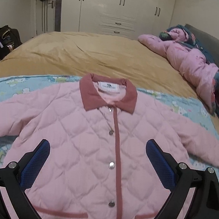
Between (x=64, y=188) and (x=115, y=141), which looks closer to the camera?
(x=64, y=188)

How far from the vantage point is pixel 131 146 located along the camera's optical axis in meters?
0.31

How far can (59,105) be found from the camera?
0.36 metres

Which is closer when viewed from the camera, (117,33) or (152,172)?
(152,172)

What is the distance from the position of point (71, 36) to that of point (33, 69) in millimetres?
815

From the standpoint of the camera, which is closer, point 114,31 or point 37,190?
point 37,190

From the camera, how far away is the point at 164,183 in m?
0.07

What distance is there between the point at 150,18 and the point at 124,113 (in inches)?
101.17

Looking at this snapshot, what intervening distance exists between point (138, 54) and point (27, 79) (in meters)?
0.92

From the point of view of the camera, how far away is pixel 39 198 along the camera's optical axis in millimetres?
160

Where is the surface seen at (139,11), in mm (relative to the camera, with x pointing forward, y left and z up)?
(1744, -686, 1981)

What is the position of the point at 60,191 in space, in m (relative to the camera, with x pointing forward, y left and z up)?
(0.189, 0.097, -0.174)

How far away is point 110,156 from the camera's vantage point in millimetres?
282

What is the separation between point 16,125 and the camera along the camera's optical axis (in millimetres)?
249

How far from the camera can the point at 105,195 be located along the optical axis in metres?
0.21

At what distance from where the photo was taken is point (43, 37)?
976 millimetres

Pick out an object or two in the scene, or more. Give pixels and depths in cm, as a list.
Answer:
- pink quilted jacket [89, 145]: 29.6 cm
- tan bedspread [82, 53]: 74.0 cm

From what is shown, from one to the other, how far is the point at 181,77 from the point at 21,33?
3090mm
